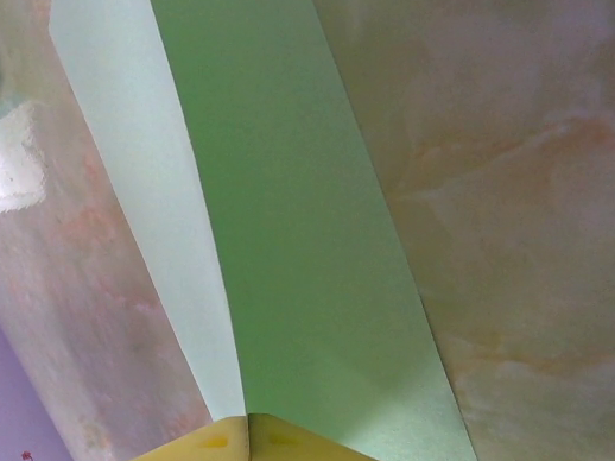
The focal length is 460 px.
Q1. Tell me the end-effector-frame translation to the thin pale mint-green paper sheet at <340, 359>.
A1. My fingers reach the thin pale mint-green paper sheet at <340, 359> once I move 0.8 in to the right, 0.2 in up and 0.7 in forward.

